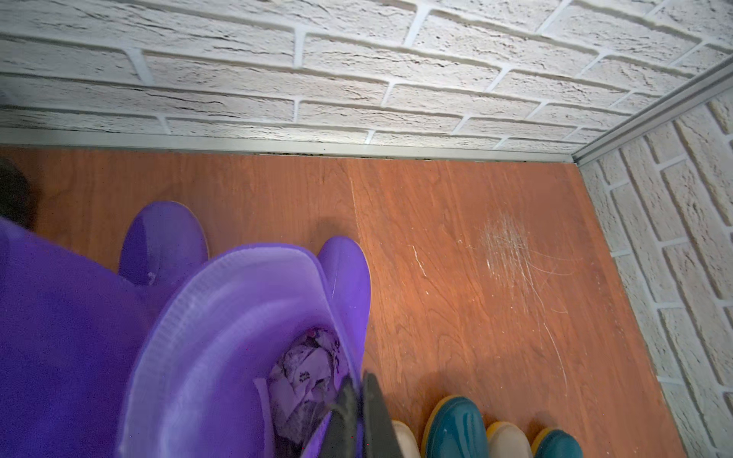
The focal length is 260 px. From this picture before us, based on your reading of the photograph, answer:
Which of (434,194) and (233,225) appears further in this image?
(434,194)

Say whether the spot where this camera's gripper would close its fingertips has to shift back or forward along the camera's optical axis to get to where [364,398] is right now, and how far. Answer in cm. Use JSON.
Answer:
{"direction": "back", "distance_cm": 1.8}

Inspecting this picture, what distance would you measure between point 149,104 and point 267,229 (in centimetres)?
21.3

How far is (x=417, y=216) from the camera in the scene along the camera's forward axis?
45.9cm

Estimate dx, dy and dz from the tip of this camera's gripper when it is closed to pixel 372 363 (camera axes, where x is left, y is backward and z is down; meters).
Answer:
(-0.017, -0.273, 0.119)

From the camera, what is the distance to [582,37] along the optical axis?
1.152ft

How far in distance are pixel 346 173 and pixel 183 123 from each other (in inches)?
9.78

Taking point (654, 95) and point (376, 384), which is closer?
point (376, 384)

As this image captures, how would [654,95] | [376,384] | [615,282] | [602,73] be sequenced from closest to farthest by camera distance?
[376,384]
[602,73]
[654,95]
[615,282]

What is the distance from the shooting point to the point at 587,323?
508mm

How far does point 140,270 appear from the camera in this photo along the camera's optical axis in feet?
0.94

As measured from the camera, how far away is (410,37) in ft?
1.03

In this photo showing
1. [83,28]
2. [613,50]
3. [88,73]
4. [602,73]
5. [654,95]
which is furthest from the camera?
[654,95]

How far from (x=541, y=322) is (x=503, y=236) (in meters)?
0.16

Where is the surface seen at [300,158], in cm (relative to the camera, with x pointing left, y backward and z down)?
(10.0, -42.3, -11.9)

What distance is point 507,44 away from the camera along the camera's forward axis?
0.34 metres

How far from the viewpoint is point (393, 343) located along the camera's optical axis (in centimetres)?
38.5

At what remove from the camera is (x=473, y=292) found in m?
0.45

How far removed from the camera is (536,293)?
1.609ft

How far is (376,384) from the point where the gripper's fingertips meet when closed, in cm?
1.4

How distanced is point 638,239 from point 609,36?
443mm

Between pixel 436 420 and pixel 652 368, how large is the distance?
20.99 inches

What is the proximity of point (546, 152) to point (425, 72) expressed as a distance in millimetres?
445

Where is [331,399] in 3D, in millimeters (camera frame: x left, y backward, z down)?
(20, -176, 104)

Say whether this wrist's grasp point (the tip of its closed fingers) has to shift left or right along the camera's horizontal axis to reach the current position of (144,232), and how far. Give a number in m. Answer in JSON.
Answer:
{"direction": "left", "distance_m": 0.250}

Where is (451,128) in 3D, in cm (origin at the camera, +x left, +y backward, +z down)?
(-17.3, -49.4, -19.4)

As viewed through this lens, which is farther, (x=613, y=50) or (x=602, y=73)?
(x=602, y=73)
